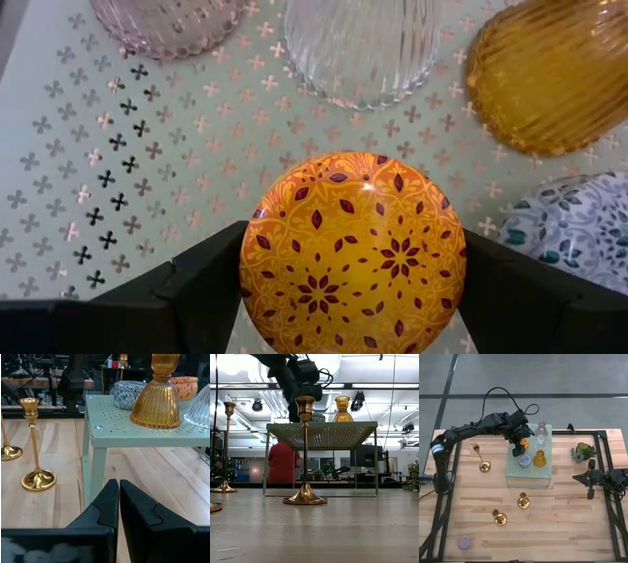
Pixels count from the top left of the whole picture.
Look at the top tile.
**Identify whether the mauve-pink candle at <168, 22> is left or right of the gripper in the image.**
left

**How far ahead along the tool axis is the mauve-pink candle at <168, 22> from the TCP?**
approx. 4.8 cm

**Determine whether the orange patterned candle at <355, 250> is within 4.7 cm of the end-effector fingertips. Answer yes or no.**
yes

